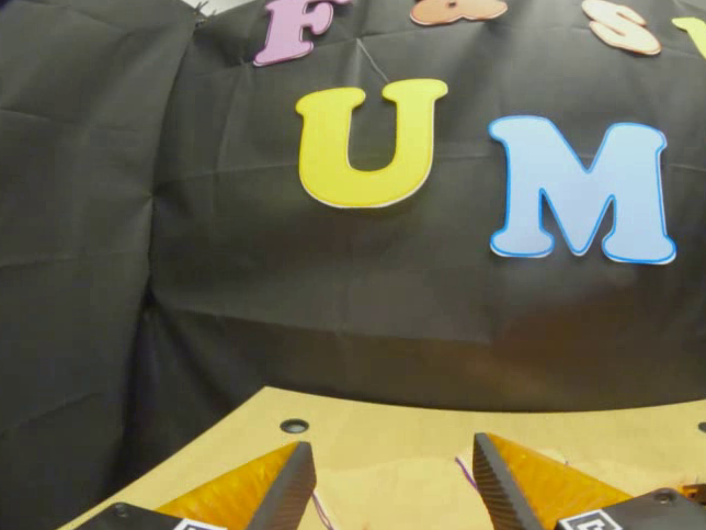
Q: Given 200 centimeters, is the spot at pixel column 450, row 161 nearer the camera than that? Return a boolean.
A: True
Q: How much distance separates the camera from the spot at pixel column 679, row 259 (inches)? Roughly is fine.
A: Its depth is about 20 inches.
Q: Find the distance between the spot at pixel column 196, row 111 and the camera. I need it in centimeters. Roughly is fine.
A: Roughly 90 centimeters from the viewpoint.
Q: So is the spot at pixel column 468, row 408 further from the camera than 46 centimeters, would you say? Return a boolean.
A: True
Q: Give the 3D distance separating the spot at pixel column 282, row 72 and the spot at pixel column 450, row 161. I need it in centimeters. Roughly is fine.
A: Approximately 54 centimeters.
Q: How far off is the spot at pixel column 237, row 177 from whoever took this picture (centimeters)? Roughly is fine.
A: It's 83 centimeters away.
